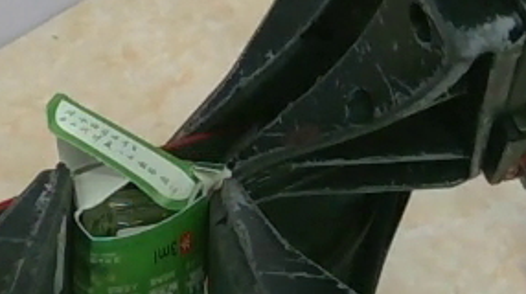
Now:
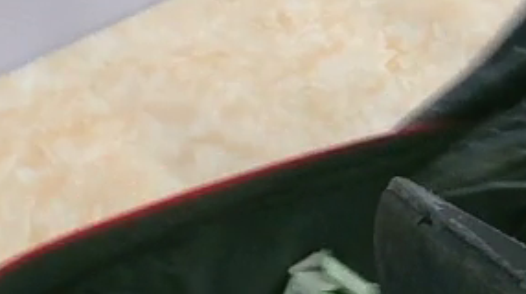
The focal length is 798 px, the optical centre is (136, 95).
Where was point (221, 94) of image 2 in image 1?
hidden
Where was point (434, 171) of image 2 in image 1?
moved
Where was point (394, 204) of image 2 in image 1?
on the gripper
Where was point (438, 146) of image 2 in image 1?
moved
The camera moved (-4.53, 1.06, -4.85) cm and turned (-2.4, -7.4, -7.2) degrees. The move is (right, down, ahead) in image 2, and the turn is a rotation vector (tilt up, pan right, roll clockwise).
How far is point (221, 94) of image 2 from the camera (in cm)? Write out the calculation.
Match in image 1: hidden, so can't triangulate
Depth by eye: about 65.5 cm
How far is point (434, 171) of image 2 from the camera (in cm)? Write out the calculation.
Match in image 1: it moved, so can't triangulate
Depth by eye: about 24.0 cm
